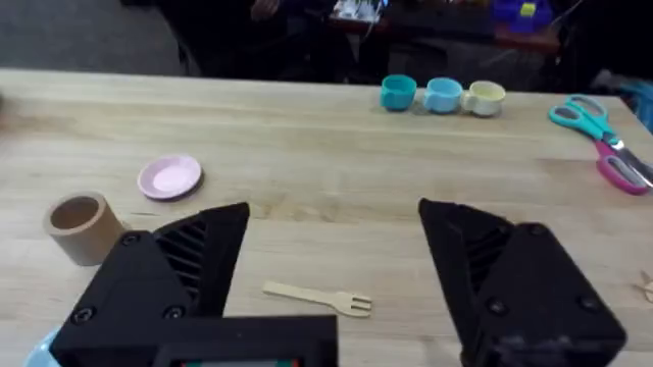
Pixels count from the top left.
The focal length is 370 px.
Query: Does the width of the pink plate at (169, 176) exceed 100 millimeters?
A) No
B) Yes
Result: A
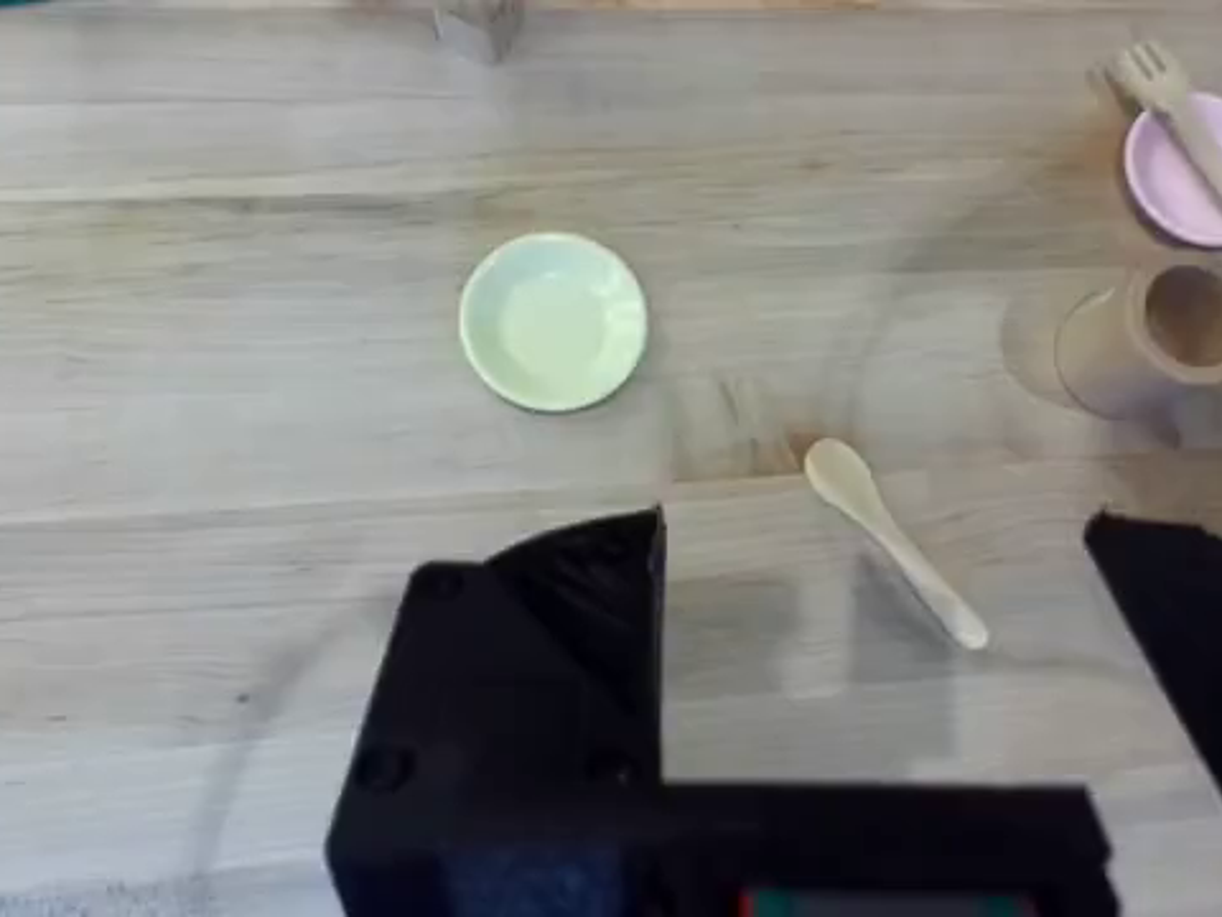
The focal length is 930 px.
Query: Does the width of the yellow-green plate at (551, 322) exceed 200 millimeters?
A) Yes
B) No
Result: B
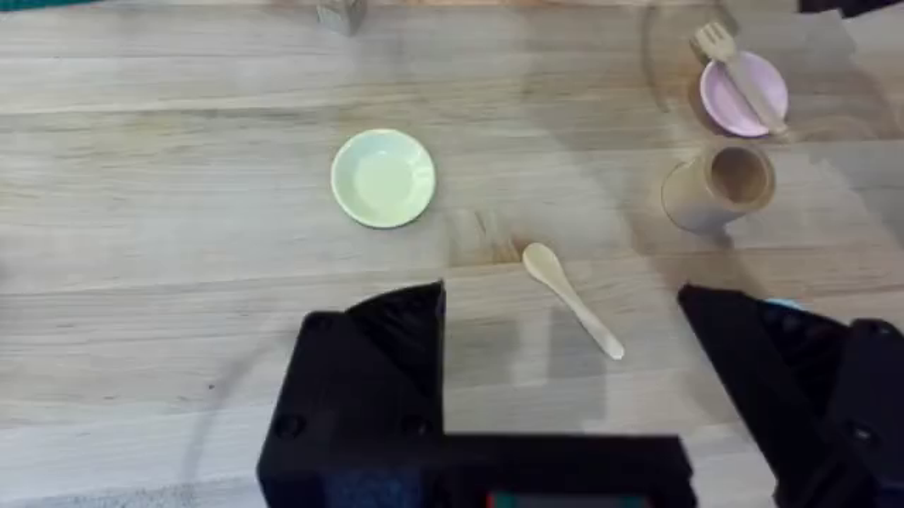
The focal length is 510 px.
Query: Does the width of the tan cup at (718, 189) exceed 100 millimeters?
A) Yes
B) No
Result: B
